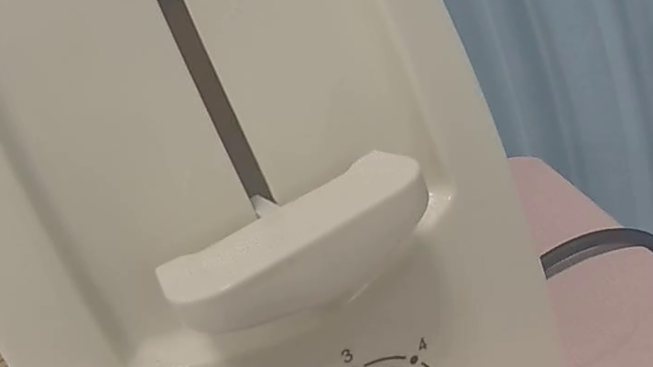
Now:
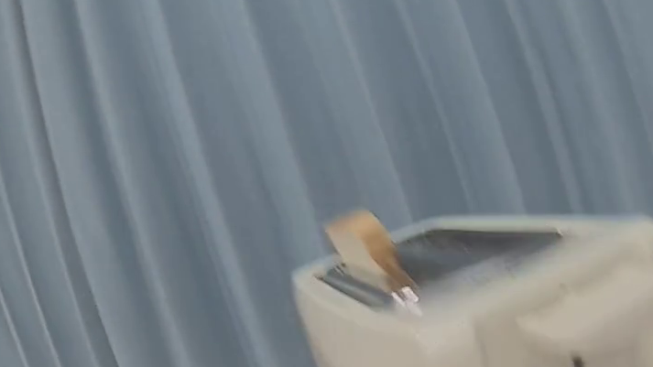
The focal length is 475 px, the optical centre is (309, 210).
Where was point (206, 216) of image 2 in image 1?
hidden
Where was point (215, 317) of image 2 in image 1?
hidden
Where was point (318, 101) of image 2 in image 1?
out of view
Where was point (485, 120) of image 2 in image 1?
out of view
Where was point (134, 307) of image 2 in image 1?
out of view
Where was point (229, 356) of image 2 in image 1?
hidden
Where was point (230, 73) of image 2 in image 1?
out of view
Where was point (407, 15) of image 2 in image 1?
out of view
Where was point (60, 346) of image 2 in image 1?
out of view
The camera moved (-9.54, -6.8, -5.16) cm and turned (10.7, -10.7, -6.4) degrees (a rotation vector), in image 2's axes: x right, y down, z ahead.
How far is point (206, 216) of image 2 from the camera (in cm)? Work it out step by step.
In image 1: hidden, so can't triangulate
Depth ≈ 104.9 cm
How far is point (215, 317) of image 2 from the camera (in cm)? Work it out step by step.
In image 1: hidden, so can't triangulate
Depth ≈ 112.5 cm
